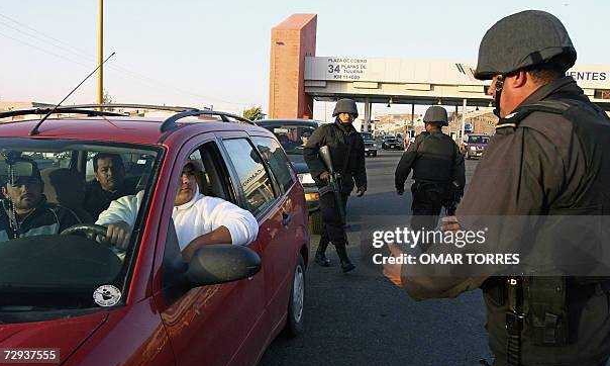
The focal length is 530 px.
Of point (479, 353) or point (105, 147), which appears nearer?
point (105, 147)

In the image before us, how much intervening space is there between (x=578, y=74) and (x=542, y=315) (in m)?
41.2

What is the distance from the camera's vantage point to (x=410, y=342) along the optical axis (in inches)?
157

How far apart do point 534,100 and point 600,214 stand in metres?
0.39

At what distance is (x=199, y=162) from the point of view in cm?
282

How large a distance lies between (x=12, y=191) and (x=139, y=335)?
1141 mm

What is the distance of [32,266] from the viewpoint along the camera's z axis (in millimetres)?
1925

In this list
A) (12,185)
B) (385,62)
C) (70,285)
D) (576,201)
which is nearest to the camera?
(576,201)

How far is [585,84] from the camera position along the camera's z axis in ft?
123

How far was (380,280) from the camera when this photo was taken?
566 centimetres

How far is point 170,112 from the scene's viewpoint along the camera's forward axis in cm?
319

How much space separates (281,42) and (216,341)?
34.2 meters

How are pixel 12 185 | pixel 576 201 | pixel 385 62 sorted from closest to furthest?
pixel 576 201, pixel 12 185, pixel 385 62

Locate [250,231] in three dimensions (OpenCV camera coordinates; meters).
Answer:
(-0.27, 0.24, 2.64)

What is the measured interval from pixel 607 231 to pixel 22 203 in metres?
2.29

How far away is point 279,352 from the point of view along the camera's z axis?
3745 millimetres

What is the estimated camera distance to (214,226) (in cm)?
265

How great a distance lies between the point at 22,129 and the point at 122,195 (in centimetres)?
70

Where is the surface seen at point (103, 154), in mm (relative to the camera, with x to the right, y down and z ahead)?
(-931, -133, 2438)

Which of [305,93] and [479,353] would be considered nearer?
[479,353]

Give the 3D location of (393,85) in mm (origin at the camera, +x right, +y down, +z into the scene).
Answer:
(6536, -7208, 39007)

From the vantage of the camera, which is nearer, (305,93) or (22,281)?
(22,281)

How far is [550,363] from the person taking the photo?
5.37 feet
